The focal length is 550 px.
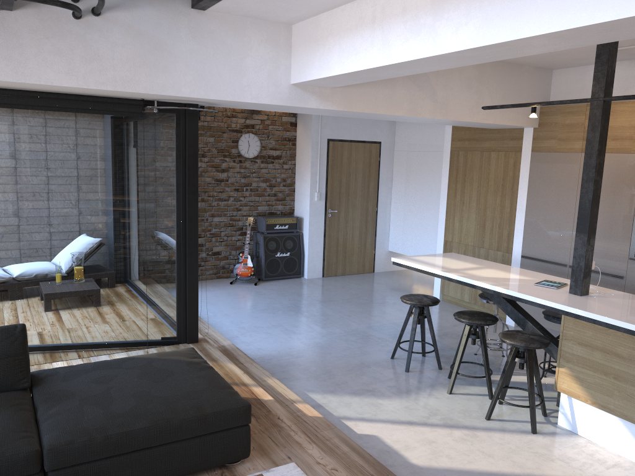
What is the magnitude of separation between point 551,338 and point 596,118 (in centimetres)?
170

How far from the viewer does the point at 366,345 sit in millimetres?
5534

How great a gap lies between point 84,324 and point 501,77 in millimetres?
4580

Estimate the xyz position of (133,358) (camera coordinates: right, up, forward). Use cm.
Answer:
(-115, -70, 343)

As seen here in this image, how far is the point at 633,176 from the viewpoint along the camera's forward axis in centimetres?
509

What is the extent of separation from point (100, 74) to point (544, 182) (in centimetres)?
451

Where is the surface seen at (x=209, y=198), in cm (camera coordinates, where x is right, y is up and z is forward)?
(-155, 69, 792)

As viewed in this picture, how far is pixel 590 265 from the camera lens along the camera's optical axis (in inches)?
160

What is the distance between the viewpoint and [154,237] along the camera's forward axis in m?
4.64

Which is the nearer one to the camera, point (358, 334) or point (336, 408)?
point (336, 408)

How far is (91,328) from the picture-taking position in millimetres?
4638

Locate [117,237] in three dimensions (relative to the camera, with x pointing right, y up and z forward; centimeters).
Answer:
(-166, 7, 457)

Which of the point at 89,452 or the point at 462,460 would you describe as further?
the point at 462,460

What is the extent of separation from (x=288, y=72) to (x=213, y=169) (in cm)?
376

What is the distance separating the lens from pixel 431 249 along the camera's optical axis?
8270 mm

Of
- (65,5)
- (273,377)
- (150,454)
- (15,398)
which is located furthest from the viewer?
(273,377)

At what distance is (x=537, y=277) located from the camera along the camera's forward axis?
15.3 feet

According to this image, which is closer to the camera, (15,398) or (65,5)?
(15,398)

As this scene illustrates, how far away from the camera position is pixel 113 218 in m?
4.54

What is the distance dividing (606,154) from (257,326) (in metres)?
3.94

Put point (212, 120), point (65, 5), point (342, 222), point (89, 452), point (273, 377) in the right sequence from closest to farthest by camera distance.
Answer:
point (89, 452) → point (65, 5) → point (273, 377) → point (212, 120) → point (342, 222)

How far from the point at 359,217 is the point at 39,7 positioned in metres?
5.93

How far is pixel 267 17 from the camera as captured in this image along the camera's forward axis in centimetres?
407
